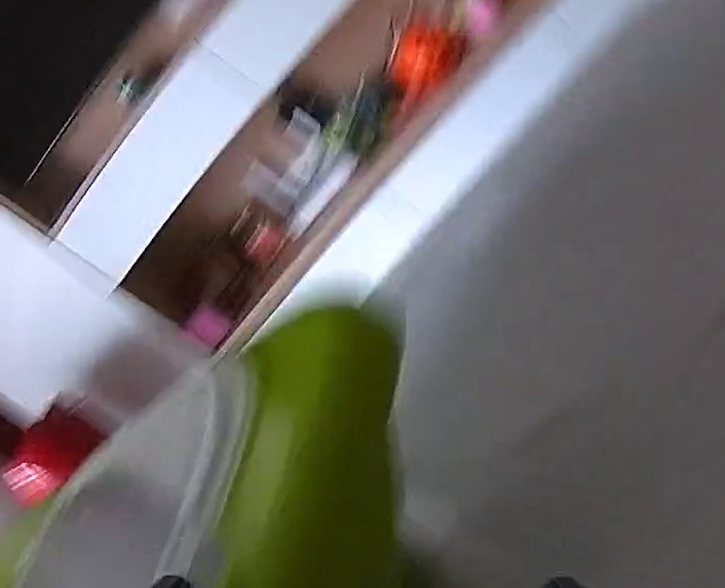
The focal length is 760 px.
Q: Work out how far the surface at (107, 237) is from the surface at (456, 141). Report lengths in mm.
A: 839 millimeters
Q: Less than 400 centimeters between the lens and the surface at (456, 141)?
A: yes
